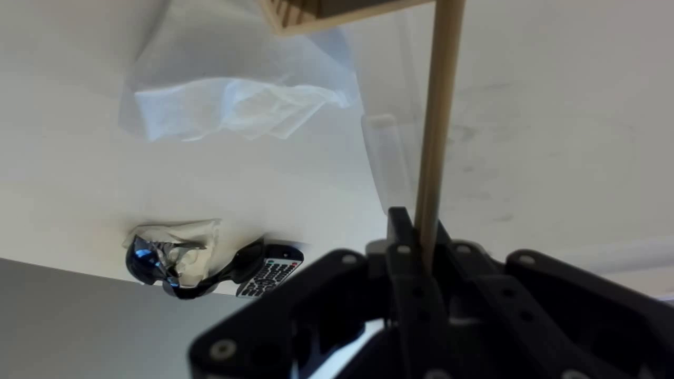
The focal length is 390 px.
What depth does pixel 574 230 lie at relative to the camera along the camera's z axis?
203 mm

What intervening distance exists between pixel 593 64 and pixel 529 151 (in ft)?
0.146

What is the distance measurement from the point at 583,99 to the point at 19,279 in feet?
5.664

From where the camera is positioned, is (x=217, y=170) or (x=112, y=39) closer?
(x=112, y=39)

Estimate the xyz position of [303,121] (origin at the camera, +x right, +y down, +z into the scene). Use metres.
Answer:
(-0.027, -0.050, 0.281)

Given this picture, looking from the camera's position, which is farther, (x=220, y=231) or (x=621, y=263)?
(x=220, y=231)

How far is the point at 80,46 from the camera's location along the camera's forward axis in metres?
0.221

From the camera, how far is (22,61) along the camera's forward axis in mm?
227

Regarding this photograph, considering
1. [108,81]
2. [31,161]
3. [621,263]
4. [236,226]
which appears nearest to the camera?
[621,263]

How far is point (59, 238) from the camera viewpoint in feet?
1.428

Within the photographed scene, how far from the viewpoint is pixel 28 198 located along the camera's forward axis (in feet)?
1.177

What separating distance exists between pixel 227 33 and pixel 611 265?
0.226 m

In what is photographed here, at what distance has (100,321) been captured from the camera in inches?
56.46

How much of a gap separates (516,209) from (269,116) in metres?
0.169

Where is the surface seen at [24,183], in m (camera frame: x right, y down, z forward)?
(-0.276, -0.006, 0.338)

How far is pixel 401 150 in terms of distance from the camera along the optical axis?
0.192m

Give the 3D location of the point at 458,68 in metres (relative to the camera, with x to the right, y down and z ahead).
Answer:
(0.052, -0.054, 0.170)

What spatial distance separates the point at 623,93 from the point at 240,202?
0.317 metres

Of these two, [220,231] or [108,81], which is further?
[220,231]

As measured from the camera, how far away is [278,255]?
1.555 ft

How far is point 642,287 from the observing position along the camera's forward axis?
19.7 cm

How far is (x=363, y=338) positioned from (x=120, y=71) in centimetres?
21.9

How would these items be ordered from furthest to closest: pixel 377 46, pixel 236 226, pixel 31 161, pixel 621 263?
1. pixel 236 226
2. pixel 31 161
3. pixel 621 263
4. pixel 377 46
